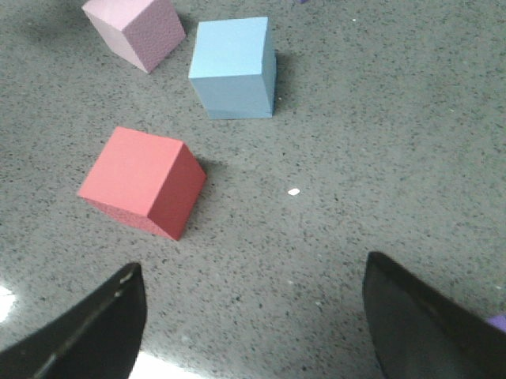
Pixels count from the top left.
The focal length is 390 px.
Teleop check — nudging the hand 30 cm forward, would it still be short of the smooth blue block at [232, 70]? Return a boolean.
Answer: false
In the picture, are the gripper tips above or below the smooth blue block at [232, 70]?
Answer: below
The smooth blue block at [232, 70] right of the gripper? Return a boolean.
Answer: false
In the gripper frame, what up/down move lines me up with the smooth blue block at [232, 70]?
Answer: 4.5 cm up
